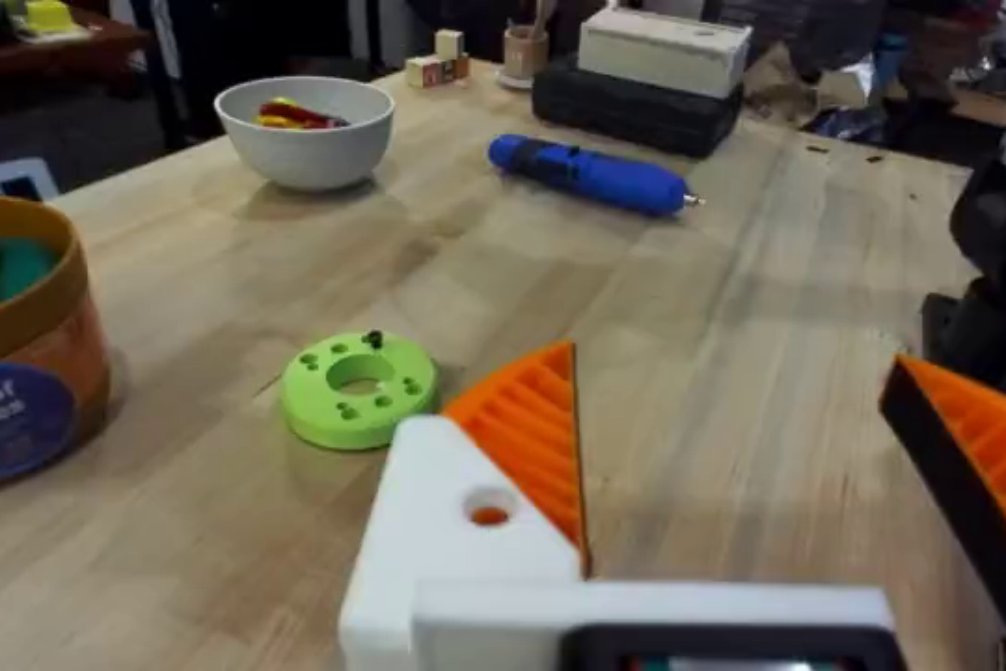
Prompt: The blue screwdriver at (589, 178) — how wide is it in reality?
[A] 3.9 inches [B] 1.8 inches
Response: B

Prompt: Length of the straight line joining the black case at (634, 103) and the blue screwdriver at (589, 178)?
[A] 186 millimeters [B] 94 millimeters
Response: A

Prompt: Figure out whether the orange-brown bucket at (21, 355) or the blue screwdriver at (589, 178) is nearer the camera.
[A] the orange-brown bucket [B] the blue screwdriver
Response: A

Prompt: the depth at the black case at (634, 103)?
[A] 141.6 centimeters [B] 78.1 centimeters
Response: B

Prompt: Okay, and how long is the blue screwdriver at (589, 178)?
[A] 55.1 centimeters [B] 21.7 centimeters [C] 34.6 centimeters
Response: B

